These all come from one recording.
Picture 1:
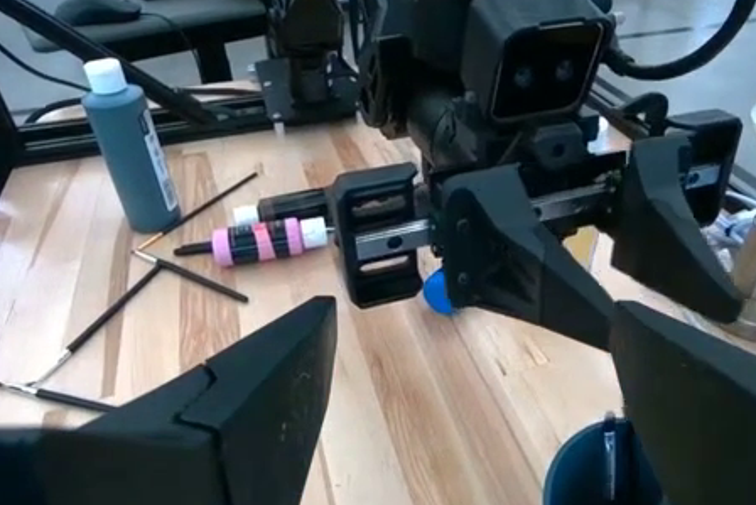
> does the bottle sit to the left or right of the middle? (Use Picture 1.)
left
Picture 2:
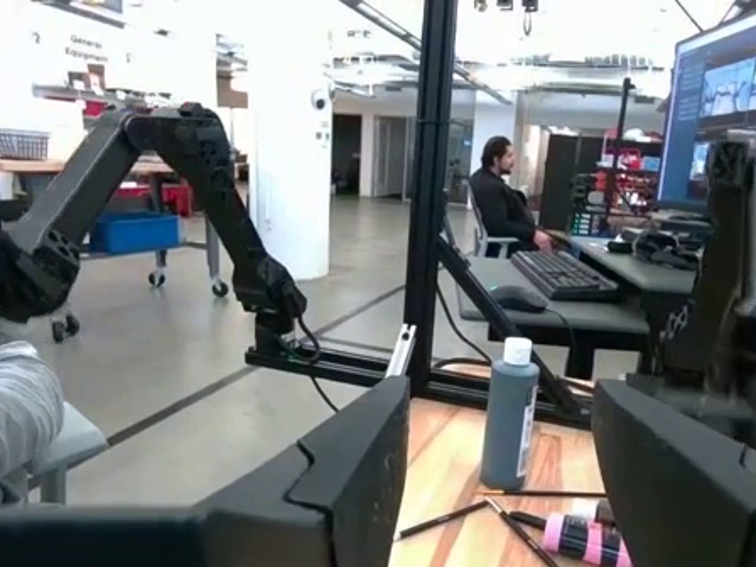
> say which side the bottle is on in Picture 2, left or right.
right
